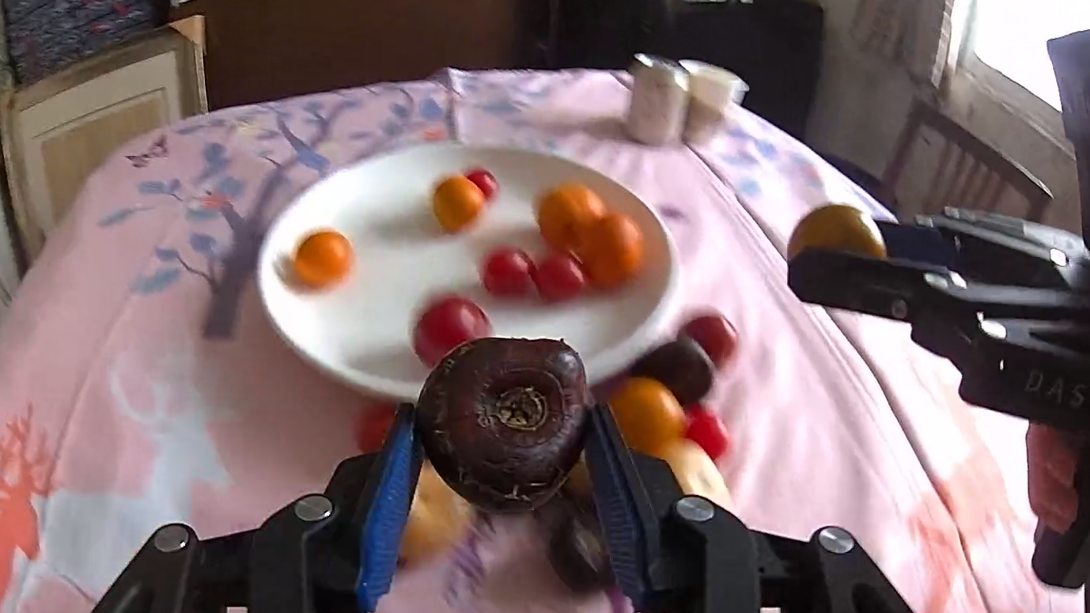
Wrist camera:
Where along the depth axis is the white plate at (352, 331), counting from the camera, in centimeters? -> Maybe 26.5cm.
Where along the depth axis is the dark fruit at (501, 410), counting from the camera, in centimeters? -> Maybe 11.3cm.
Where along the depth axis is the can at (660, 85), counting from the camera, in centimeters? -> Maybe 45.1cm.
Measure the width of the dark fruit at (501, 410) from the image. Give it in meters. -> I'd put it at 0.040m.
